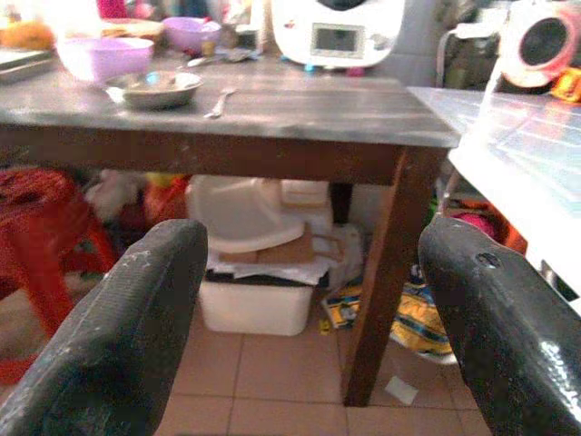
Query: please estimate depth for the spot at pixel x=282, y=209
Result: 43.0in.
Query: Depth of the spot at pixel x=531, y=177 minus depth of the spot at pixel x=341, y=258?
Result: -23.7in.
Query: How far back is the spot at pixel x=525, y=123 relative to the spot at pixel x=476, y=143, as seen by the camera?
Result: 3.8in.
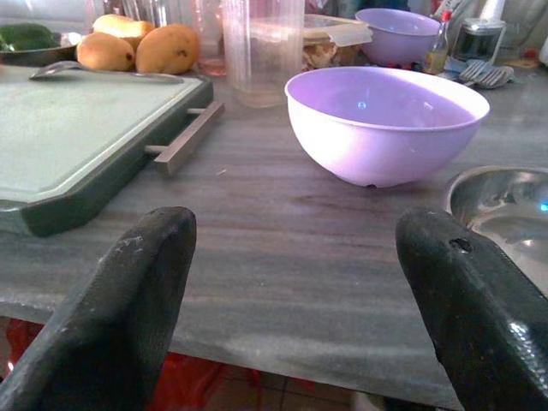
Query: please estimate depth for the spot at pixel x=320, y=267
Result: 7.4in.
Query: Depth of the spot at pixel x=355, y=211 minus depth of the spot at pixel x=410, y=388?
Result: 3.5in.
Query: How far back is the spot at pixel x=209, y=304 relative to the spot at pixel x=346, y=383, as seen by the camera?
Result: 0.9in.
